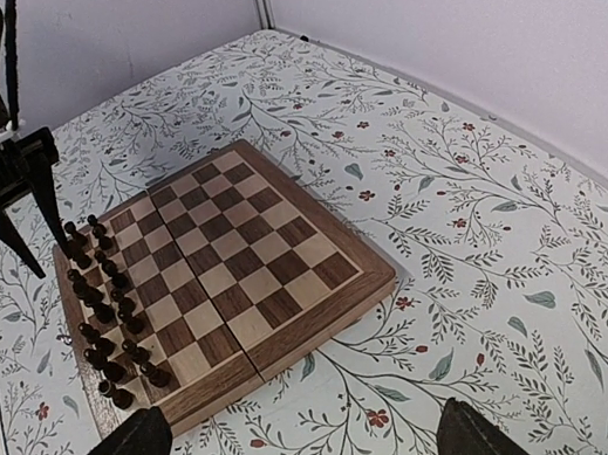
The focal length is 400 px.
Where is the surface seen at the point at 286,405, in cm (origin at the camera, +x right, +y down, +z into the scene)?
(-1.3, 14.0, 29.4)

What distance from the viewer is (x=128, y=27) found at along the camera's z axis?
0.744 m

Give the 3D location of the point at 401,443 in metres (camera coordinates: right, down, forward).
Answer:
(0.072, 0.159, 0.259)

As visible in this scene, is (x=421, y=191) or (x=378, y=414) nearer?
(x=378, y=414)

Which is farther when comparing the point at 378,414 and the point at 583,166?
the point at 583,166

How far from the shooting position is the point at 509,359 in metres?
0.286

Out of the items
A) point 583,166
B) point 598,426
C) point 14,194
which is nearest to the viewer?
point 598,426

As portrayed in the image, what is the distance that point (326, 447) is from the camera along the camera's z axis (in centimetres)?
26.6

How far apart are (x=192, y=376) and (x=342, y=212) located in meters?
0.229

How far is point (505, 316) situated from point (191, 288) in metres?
0.283

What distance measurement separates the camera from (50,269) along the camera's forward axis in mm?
436

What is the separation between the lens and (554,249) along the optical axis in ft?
1.142

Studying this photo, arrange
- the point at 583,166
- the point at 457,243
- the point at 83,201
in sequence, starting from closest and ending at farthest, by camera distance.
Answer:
the point at 457,243 < the point at 583,166 < the point at 83,201

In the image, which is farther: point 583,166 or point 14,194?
point 583,166

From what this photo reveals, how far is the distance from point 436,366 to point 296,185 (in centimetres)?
23.7

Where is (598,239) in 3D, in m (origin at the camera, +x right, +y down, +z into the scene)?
(0.311, 0.013, 0.344)

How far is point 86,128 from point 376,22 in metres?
0.585

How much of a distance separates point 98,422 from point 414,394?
25.6 cm

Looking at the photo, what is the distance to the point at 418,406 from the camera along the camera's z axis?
0.277 meters

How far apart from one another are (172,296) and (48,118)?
666mm

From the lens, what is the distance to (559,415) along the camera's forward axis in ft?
0.801

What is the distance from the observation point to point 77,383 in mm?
325

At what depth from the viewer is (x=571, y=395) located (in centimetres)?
25.1
